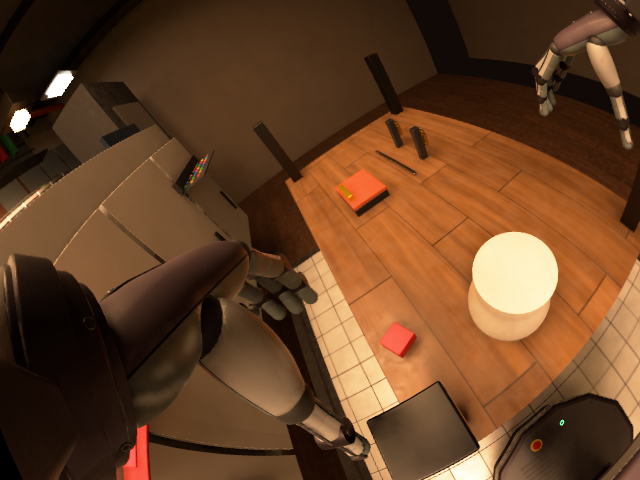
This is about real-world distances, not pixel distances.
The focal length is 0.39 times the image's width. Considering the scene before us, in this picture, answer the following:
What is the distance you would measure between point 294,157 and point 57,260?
3.54 m

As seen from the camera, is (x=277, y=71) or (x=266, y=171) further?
(x=266, y=171)

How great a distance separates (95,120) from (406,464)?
2.44m

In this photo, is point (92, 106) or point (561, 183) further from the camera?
point (92, 106)

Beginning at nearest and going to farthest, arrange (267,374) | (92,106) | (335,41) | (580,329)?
1. (267,374)
2. (580,329)
3. (92,106)
4. (335,41)

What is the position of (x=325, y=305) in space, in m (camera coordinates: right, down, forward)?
(0.037, 0.444, 1.646)

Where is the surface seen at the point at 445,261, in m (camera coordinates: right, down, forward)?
(0.275, 0.047, 0.496)

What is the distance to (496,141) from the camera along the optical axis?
2.028ft

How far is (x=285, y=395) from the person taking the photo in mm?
82

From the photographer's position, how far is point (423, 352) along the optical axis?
15.83 inches

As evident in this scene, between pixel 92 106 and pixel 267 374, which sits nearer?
pixel 267 374

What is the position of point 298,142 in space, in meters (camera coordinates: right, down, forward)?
(-0.321, -1.455, 3.511)

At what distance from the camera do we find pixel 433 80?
10.613 feet

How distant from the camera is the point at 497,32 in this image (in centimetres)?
227.5

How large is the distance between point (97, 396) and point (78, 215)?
0.85 m

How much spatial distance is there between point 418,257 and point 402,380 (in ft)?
0.91

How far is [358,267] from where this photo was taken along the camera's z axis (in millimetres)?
618

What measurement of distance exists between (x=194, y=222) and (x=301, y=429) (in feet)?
4.20

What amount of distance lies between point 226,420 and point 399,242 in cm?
67.9

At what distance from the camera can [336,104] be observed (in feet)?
10.93

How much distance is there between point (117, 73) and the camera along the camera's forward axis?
202.9 cm

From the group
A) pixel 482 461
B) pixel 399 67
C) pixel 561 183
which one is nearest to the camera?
pixel 561 183

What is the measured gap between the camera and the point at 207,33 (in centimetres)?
221.6
